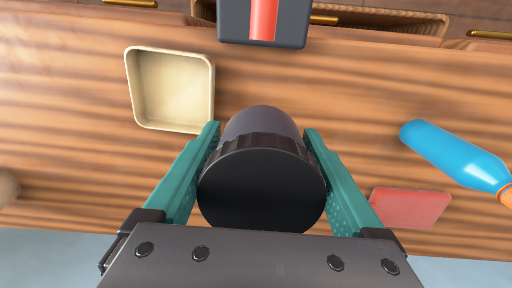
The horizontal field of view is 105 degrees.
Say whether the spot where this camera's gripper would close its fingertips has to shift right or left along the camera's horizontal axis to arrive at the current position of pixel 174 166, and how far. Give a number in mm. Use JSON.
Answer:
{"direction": "left", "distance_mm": 48}

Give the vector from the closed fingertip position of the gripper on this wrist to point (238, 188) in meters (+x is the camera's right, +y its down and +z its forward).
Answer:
(-0.014, 0.031, -0.069)

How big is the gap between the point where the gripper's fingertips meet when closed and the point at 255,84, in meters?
0.219

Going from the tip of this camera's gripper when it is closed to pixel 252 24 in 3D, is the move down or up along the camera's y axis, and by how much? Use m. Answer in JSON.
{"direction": "up", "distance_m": 0.107}

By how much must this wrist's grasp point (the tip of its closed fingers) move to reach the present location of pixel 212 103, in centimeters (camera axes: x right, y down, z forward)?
(-8.4, -6.5, 19.0)

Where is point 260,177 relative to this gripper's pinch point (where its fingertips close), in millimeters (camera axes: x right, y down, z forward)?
(-3, 25, -73)

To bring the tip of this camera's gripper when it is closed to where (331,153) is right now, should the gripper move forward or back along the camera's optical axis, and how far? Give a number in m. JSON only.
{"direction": "back", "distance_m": 0.040}

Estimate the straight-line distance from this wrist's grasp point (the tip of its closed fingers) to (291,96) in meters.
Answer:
0.227

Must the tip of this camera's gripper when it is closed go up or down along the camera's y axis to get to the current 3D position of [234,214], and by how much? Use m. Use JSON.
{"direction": "down", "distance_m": 0.048}

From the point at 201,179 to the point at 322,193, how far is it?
0.199ft

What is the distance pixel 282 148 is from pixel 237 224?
5.3cm

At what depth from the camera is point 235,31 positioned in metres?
0.298

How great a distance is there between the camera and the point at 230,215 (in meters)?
0.108

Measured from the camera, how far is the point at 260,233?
6.0cm

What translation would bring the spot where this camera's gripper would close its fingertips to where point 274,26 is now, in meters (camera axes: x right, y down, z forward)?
(0.013, -0.106, 0.025)

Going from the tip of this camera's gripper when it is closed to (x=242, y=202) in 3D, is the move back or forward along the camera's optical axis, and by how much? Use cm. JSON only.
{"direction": "back", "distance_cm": 6.5}

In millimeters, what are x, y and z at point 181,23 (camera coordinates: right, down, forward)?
(-160, -258, 422)

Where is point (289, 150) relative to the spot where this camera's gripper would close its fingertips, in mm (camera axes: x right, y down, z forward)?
(10, 12, -79)

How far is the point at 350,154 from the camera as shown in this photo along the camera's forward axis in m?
0.429

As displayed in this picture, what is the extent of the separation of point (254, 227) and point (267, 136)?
0.176 ft
